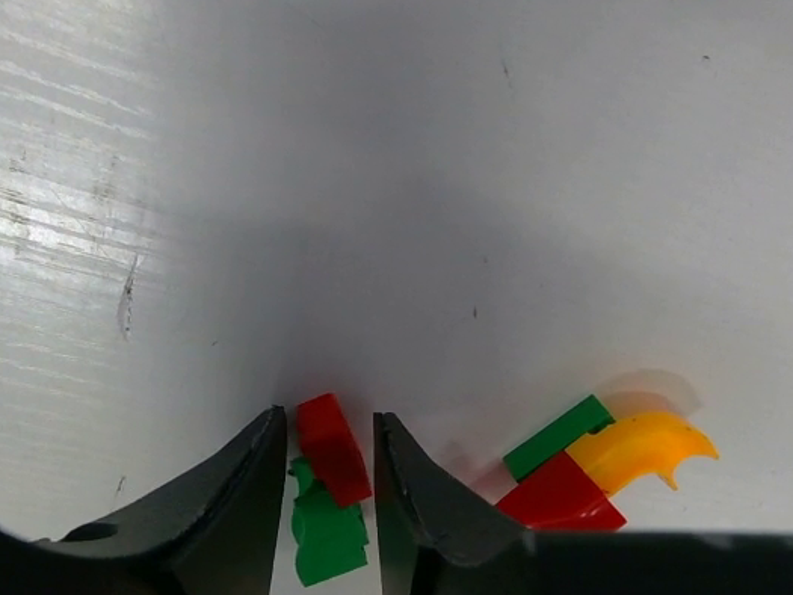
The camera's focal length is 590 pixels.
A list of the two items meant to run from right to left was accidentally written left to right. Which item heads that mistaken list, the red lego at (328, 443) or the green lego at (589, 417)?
the red lego
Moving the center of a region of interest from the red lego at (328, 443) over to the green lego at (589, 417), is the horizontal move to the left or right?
right
